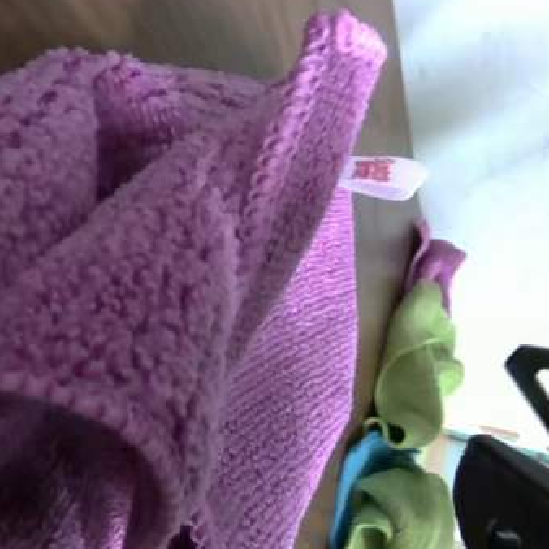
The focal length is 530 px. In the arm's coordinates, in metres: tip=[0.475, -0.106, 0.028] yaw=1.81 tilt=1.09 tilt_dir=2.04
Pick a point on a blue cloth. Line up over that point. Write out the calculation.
Blue cloth: at (372, 457)
Going straight down, the gripper lands at: (28, 402)
Offset right in the picture ≈ 0.359 m
Offset up in the picture ≈ -0.216 m
Picture right, in the arm's axes = (cos(yaw), sin(yaw)) = (cos(1.81), sin(1.81)) = (-0.237, 0.972)
Picture up, in the arm's axes = (-sin(yaw), cos(yaw)) = (-0.972, -0.237)
Move = offset right × picture right + offset up × picture up = 0.359 × (-0.237, 0.972) + (-0.216) × (-0.972, -0.237) = (0.125, 0.400) m
Target = tip + move = (0.475, -0.106) + (0.125, 0.400) = (0.600, 0.294) m
Distance to move = √(0.125² + 0.400²) = 0.419 m
Lined up to begin with (within 0.02 m)? 0.419 ≥ 0.02, so no
